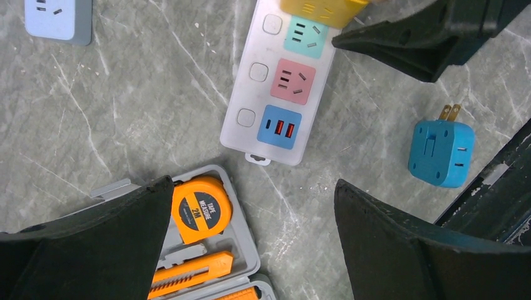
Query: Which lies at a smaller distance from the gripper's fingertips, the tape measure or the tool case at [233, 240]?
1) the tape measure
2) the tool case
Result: 1
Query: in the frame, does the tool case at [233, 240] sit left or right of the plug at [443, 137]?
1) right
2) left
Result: 2
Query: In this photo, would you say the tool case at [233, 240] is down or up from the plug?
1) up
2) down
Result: 2
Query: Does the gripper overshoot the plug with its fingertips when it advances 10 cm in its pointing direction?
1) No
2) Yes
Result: 2
